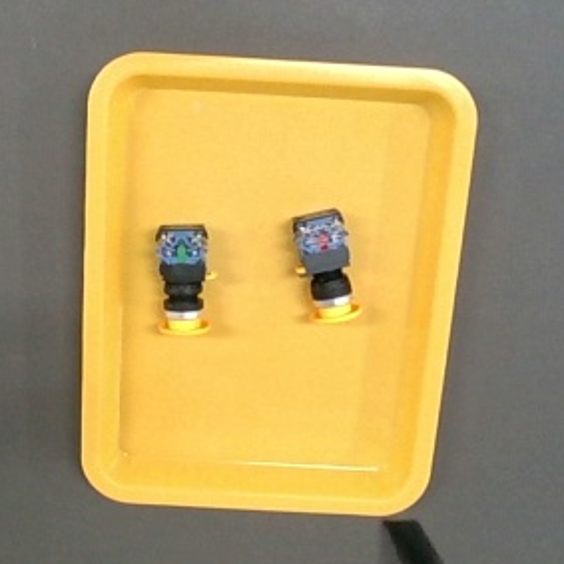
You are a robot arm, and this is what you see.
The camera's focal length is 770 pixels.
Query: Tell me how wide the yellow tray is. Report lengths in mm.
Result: Looks like 262 millimetres.
